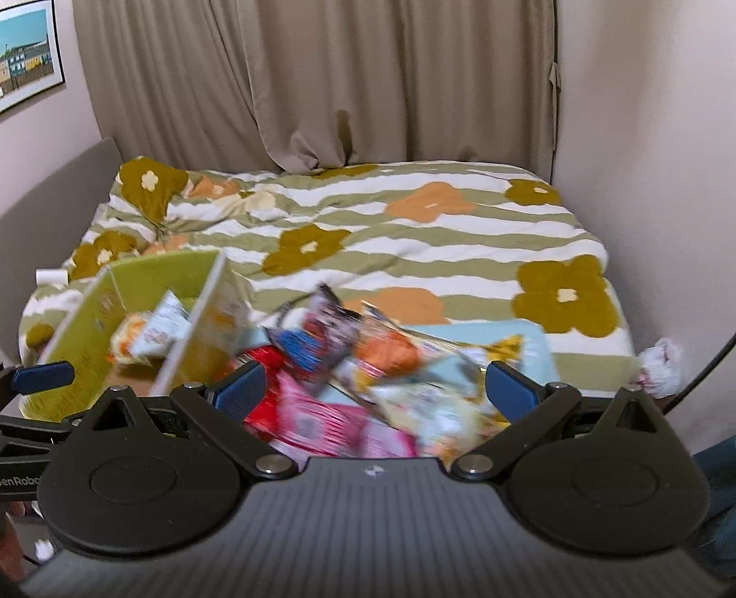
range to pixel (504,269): 79.4 cm.
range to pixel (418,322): 70.9 cm.
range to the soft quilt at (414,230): 93.9 cm.
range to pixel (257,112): 115.1 cm.
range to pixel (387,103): 122.6 cm.
